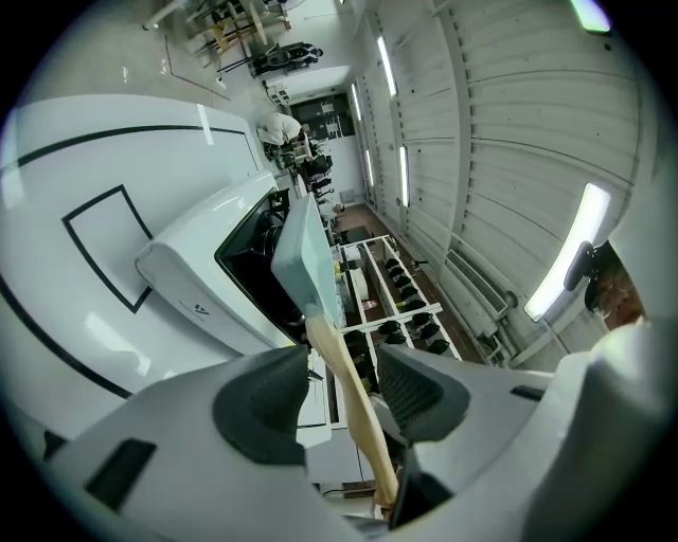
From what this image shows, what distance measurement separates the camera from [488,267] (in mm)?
1808

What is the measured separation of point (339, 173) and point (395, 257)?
3.55 meters

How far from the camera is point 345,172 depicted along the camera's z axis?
4.57m

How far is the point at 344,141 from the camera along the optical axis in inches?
159.90

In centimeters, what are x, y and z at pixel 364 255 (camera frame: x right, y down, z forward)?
(47.8, -28.3, 322.9)

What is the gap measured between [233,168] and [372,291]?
2.81 meters

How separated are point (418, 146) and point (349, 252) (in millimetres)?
2620

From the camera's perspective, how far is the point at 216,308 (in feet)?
0.35

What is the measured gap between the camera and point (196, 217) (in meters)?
0.10

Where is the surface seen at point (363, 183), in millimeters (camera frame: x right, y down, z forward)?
(722, -2790, 4784)

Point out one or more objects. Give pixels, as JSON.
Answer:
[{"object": "handle", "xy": [354, 407]}]

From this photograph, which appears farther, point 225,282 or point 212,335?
point 212,335

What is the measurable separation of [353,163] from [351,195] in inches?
39.87

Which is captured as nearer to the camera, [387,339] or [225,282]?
[225,282]

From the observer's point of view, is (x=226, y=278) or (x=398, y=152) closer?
(x=226, y=278)

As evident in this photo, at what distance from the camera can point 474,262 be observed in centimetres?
210.0

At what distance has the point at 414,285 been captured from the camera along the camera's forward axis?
2206 mm

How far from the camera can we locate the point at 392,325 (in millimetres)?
1776
